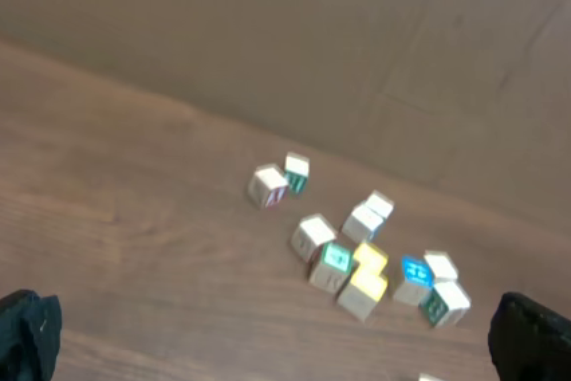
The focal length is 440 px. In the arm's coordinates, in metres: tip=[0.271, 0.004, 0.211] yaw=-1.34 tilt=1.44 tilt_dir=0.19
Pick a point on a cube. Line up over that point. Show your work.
Cube: at (333, 263)
Going straight down, the gripper lands: below the image
Offset right in the image ≈ 0.140 m
Offset up in the image ≈ 0.227 m
Image right, in the arm's axes = (cos(yaw), sin(yaw)) = (cos(-1.34), sin(-1.34)) = (0.229, -0.973)
Image up, in the arm's axes = (-sin(yaw), cos(yaw)) = (0.973, 0.229)
Move = offset right × image right + offset up × image up = 0.140 × (0.229, -0.973) + 0.227 × (0.973, 0.229) = (0.253, -0.084) m
New position = tip + move = (0.271, 0.004) + (0.253, -0.084) = (0.524, -0.080) m
Length of the move = √(0.253² + (-0.084)²) = 0.267 m
Lined up before moving (within 0.02 m)? 0.267 ≥ 0.02, so no
